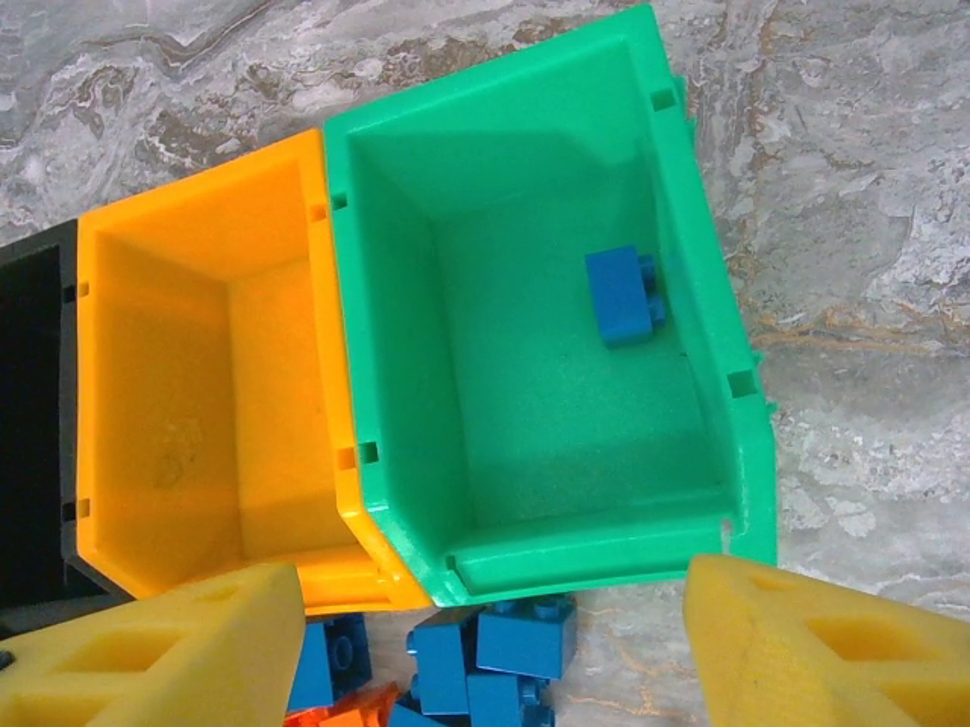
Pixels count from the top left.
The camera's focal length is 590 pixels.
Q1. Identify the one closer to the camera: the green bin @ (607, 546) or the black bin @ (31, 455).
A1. The green bin

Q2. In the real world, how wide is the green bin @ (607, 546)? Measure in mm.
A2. About 118 millimeters

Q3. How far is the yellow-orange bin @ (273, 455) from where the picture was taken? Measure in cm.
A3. About 28.7 centimeters

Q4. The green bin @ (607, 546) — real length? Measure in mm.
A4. About 183 millimeters

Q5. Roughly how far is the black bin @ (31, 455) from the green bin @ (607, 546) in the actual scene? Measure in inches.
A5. About 12.3 inches

